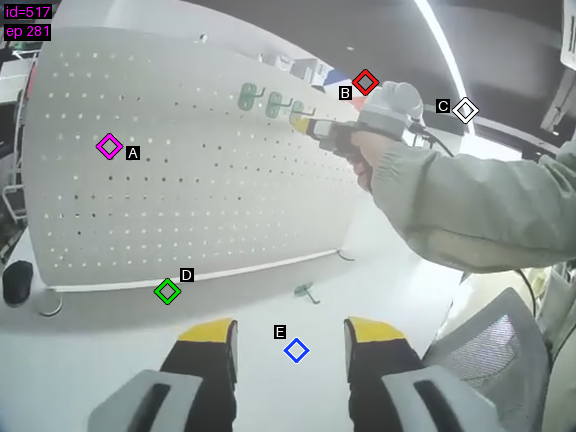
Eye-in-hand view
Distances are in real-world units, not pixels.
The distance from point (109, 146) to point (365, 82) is 4.748m.
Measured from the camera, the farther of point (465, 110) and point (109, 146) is point (465, 110).
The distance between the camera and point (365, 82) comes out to 3.846m.
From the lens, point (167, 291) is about 0.327m away.
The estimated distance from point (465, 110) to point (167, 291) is 4.626m.
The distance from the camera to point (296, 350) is 0.291m.
